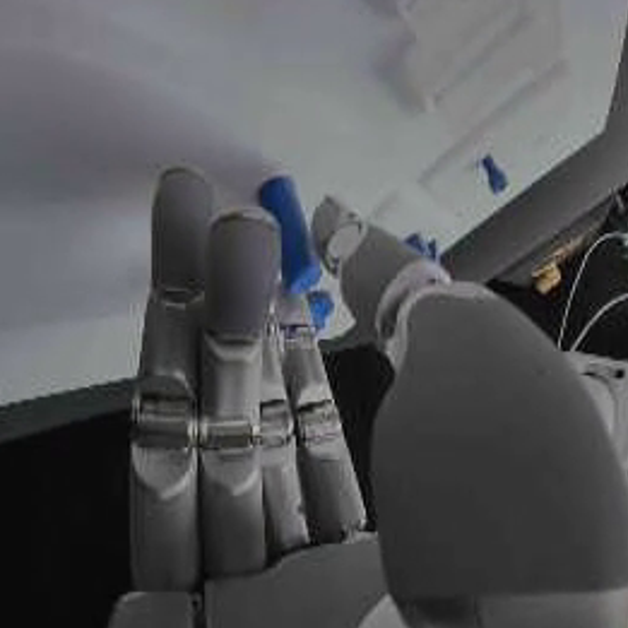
What distance is the point at 475,241 from the camera at? I need it in cm.
=> 37.9 centimetres
Give me the range from the camera to the point at 422,191. I need it in cm.
=> 20.4 centimetres
Of the point at 212,99 and the point at 376,126, which sits deeper in the scene?
=> The point at 376,126
Where along the depth axis is the point at 234,25, counting from the camera? I need it in cm.
=> 8.5 centimetres
